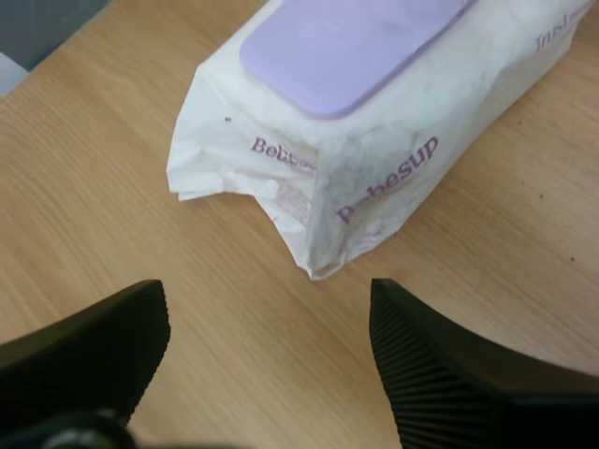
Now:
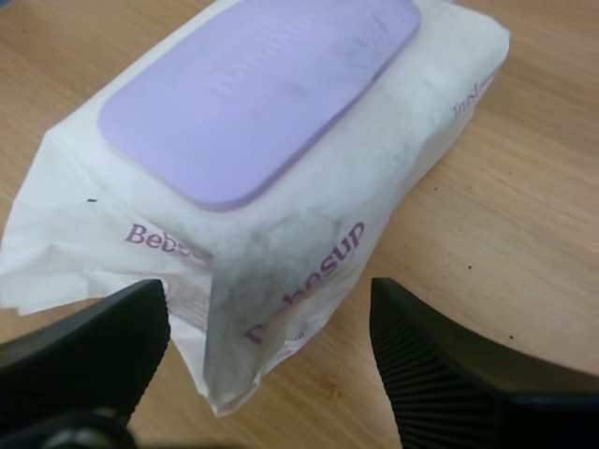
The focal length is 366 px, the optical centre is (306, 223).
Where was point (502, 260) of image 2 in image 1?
[576, 192]
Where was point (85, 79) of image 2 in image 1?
[211, 22]
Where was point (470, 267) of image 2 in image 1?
[542, 195]
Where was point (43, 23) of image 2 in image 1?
out of view
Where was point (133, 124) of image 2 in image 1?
[264, 55]
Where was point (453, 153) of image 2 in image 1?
[543, 89]
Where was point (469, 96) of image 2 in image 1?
[556, 27]
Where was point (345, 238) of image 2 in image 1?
[421, 149]
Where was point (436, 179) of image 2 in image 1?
[521, 114]
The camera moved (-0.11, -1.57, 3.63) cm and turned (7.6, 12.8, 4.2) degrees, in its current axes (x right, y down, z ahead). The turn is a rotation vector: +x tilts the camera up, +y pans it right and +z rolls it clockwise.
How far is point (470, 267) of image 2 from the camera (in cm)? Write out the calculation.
Same point in image 1: (542, 195)
Lens distortion: small
Without the rotation = (542, 195) rotated by (-7.6, -12.8, -4.2) degrees = (438, 232)
Parallax in y = 232 - 267 = -35 px
Pixels from centre = 232 - 223 = 9 px
Depth = (focal length * move down - pixels from centre * move ahead) / parallax = (366 * (-1.57) - 9 * 3.63) / (-35) = (-574.62 - 32.67) / (-35) = -607.29 / (-35) = 17.4 cm
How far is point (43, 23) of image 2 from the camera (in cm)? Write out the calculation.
Same point in image 1: out of view, so can't triangulate
Depth ≈ 24.9 cm
